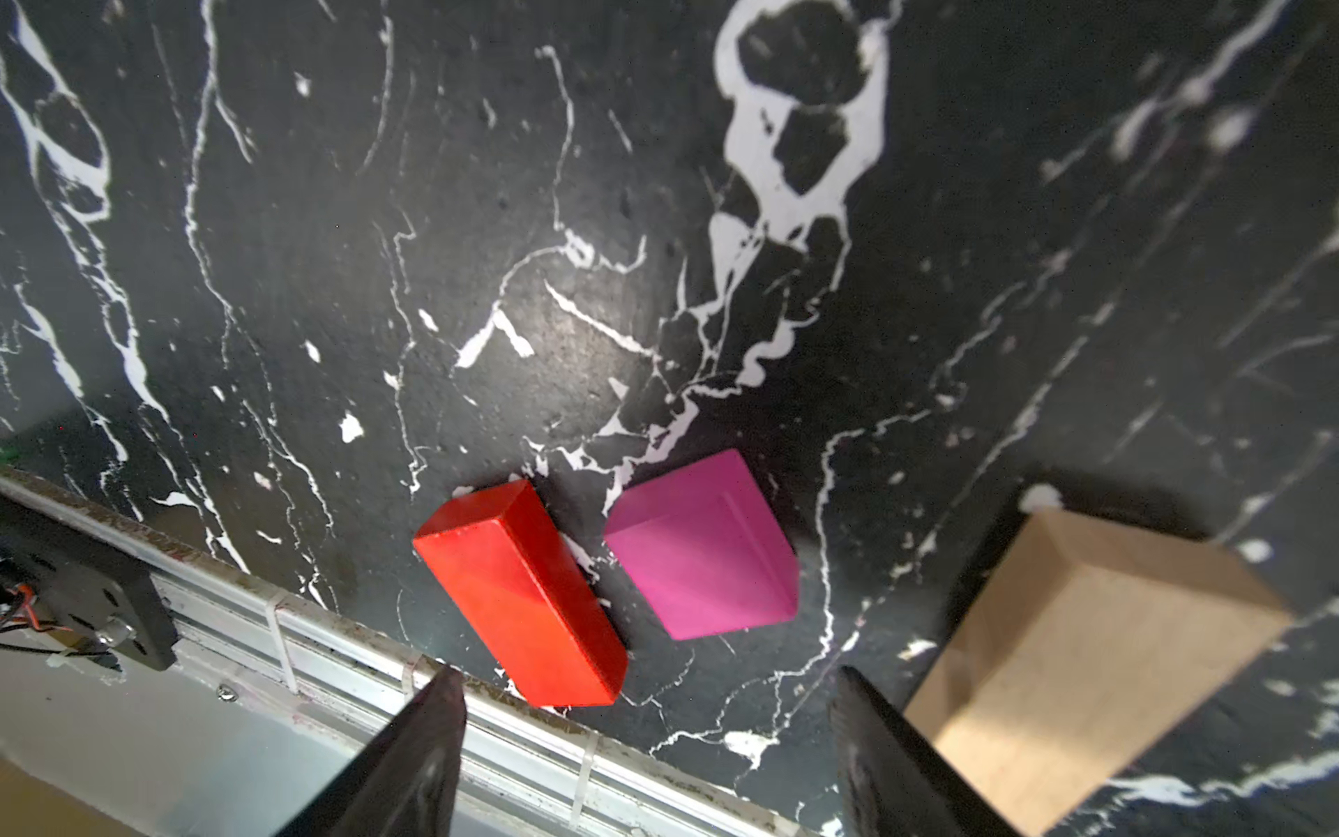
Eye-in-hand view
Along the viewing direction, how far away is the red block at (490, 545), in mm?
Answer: 107 mm
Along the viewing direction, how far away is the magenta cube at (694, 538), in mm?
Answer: 89 mm
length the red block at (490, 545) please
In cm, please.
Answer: 6.1 cm
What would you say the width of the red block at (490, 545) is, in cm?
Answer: 3.1 cm
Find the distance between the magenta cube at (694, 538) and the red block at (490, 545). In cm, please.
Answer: 4.8 cm
